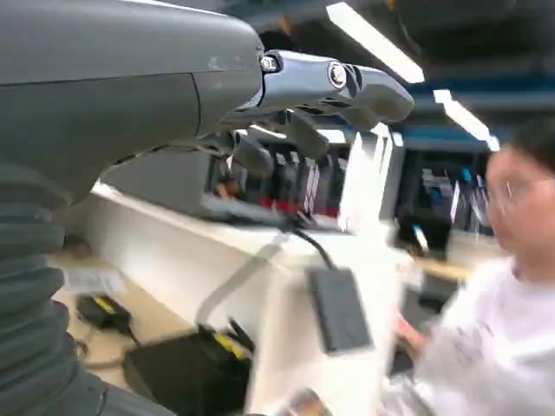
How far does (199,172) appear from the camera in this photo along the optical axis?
37.2cm

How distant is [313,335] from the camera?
323mm

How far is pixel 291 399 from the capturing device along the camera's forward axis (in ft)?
1.051

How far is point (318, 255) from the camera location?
31.1 cm

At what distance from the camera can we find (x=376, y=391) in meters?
0.405

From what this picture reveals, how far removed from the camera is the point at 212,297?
24.83 inches

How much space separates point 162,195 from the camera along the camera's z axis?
1.369 feet

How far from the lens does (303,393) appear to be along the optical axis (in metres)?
0.327

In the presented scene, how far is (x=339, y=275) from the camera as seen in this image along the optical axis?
29.3cm
